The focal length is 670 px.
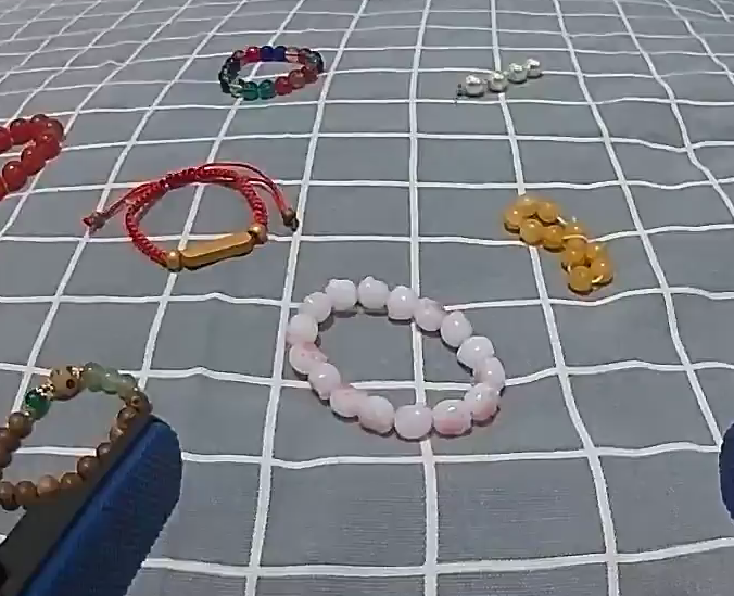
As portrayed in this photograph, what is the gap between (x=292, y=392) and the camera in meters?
0.23

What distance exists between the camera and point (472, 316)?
0.25 meters

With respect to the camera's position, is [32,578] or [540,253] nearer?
[32,578]

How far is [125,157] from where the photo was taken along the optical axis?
1.068 ft

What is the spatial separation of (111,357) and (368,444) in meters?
0.10

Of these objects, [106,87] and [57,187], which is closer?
[57,187]

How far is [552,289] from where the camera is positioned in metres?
0.26

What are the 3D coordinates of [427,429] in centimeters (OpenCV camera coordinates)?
(1.8, 4.1, 20.5)

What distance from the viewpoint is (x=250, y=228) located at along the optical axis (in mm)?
276

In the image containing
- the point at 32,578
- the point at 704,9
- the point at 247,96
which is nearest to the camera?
the point at 32,578

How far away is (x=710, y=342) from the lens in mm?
228

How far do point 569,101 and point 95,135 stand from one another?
0.873 ft

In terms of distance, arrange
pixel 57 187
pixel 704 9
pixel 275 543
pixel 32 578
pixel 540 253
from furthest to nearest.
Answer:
1. pixel 704 9
2. pixel 57 187
3. pixel 540 253
4. pixel 275 543
5. pixel 32 578

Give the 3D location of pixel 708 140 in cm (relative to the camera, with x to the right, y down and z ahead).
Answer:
(18.1, -8.2, 31.6)

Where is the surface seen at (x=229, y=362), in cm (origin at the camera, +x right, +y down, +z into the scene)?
(-4.9, 2.3, 23.5)

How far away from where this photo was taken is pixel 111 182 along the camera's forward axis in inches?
12.23

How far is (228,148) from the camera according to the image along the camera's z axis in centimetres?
32.6

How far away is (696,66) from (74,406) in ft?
1.28

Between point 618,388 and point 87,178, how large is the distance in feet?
0.86

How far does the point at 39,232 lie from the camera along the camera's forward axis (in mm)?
289

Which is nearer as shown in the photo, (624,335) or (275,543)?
(275,543)

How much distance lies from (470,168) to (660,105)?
12.9 cm

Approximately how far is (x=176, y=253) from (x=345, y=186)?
84 millimetres
